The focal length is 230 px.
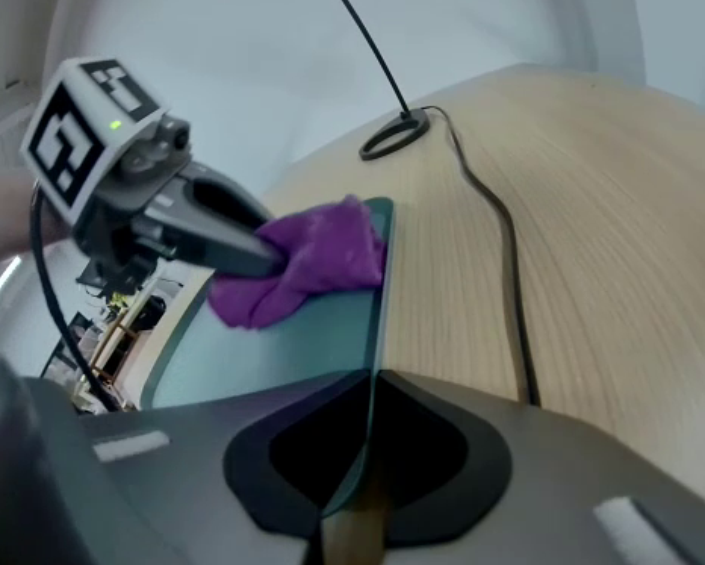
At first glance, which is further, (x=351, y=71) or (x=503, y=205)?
(x=351, y=71)

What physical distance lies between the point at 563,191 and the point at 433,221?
0.10m

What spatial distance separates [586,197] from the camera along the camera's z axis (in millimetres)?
94

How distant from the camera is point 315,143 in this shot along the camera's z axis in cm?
79.1

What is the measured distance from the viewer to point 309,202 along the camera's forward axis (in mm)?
386

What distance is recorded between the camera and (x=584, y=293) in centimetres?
7.3

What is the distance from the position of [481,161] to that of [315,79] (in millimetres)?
764

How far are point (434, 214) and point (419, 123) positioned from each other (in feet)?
0.91

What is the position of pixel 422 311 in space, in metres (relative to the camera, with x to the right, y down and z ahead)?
(0.039, 0.016, 0.123)

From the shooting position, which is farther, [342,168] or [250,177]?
[250,177]

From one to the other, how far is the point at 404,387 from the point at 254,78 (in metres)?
1.05

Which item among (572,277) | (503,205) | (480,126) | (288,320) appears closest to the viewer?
(572,277)

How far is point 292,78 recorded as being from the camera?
62.4cm

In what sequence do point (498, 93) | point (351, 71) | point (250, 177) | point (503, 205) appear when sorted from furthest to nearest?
1. point (250, 177)
2. point (351, 71)
3. point (498, 93)
4. point (503, 205)

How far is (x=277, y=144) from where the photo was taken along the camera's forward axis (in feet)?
2.72

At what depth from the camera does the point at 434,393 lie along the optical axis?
0.267 ft

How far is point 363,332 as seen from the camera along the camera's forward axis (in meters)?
0.14

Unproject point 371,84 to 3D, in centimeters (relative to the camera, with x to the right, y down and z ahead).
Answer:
(4.4, -64.4, 58.9)

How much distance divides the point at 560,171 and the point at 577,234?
0.232 ft

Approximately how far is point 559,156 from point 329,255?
7.94 inches

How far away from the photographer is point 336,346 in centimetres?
14.6

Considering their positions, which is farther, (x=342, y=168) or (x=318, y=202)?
(x=342, y=168)

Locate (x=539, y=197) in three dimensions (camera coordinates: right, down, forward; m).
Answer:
(0.125, -0.056, 0.117)
